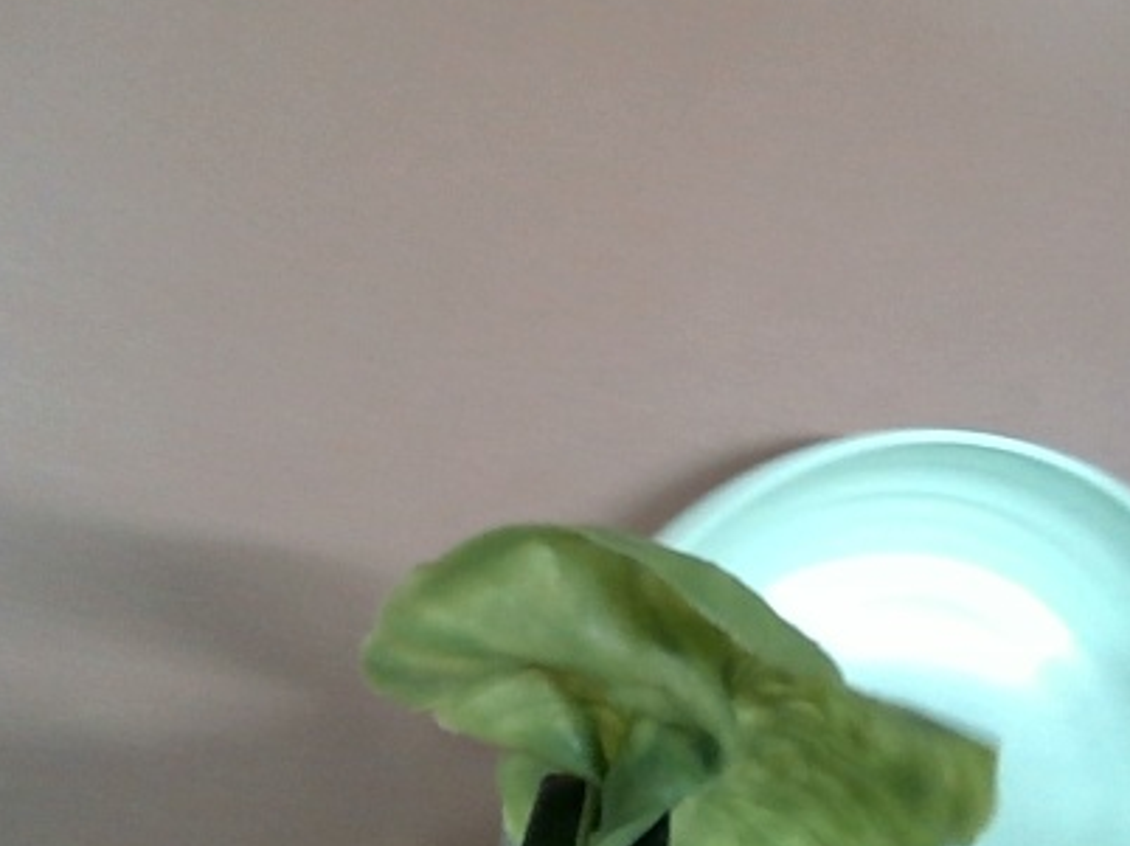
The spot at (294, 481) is 0 cm above the work surface.
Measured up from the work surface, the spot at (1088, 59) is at 0 cm.
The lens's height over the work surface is 27 cm.
